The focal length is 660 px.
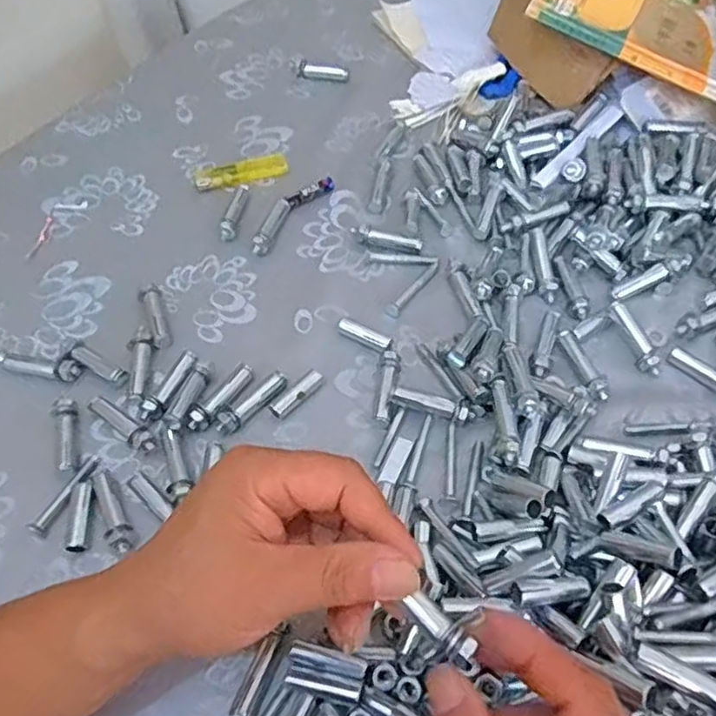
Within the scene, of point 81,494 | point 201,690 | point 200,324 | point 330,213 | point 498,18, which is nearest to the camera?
point 201,690

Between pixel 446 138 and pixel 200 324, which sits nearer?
pixel 200 324

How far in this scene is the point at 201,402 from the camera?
41.5 cm

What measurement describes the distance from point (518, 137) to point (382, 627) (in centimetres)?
38.8

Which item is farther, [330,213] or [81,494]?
[330,213]

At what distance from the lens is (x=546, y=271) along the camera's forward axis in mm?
467

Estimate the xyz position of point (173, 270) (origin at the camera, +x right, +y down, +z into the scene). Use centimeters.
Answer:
(-13.7, -6.5, 49.0)

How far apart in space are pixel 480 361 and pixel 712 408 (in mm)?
156

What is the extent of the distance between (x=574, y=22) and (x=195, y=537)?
500 mm

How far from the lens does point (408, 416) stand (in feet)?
1.353

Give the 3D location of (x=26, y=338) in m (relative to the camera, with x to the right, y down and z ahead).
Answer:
(-0.231, -0.013, 0.460)

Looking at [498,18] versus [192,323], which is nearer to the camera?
[192,323]

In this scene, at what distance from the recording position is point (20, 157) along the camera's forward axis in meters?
0.567

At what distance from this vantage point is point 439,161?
538mm

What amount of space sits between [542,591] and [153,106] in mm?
521

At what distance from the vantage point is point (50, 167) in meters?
0.558

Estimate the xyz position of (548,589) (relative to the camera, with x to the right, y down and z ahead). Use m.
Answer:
(0.093, 0.112, 0.313)

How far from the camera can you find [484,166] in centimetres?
54.0

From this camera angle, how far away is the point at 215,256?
1.629ft

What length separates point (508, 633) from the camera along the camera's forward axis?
0.796 ft

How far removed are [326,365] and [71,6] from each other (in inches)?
40.02

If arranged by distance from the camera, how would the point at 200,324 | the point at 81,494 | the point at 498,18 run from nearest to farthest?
1. the point at 81,494
2. the point at 200,324
3. the point at 498,18

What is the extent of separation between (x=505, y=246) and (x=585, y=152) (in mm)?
104
